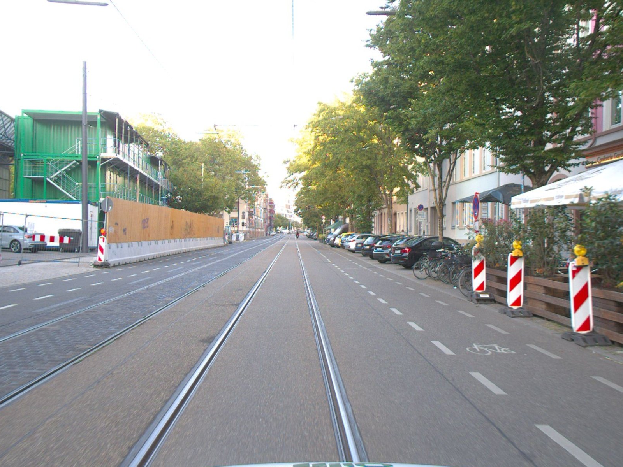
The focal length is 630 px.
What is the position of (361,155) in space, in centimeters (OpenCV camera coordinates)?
(321, -471, 3994)

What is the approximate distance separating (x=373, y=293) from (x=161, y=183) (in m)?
50.8

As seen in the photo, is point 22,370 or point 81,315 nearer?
point 22,370

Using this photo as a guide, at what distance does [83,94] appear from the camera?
37737 millimetres

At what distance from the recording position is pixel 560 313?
11.8 meters

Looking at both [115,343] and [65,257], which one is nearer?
[115,343]

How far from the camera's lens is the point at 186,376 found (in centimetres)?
663

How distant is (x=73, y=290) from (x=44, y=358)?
903 cm

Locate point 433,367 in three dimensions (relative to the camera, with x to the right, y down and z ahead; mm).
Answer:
(1435, 1495, 7392)

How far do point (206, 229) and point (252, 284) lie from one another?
41.7m

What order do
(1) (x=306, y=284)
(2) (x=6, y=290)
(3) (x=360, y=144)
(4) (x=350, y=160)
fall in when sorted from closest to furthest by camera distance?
(2) (x=6, y=290) < (1) (x=306, y=284) < (4) (x=350, y=160) < (3) (x=360, y=144)

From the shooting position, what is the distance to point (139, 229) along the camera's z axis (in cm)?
3384

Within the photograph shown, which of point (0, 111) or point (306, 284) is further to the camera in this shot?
point (0, 111)

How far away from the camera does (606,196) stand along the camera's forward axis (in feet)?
32.2

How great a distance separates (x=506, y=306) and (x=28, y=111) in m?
36.0

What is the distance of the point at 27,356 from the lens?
25.2 ft

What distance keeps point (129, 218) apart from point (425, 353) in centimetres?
2559

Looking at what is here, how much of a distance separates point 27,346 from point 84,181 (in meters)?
31.2

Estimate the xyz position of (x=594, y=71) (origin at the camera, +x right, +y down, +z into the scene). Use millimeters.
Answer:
(6188, -3365, 13723)

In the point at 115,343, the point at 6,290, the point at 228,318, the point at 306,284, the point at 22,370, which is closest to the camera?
the point at 22,370

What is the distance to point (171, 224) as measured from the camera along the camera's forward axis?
138 feet

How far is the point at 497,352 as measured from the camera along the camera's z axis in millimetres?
8389

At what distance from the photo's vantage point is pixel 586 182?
11324mm
